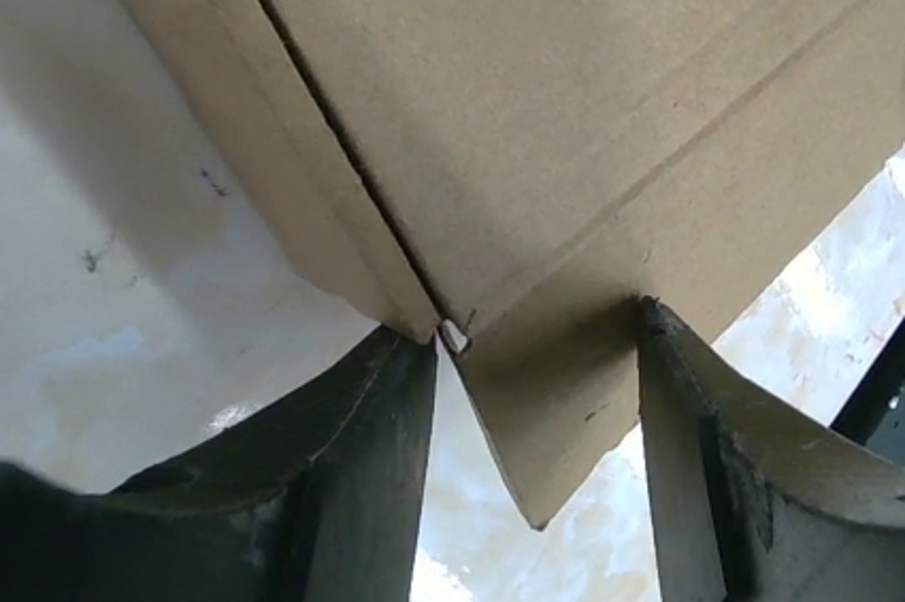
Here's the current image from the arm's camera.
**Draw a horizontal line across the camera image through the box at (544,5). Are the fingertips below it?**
Yes.

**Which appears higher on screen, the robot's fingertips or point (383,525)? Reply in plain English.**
In the photo, the robot's fingertips appear higher than point (383,525).

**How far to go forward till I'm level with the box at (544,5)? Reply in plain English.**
Estimated 17 mm.

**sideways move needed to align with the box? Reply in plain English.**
Best guess: 1 mm to the right.

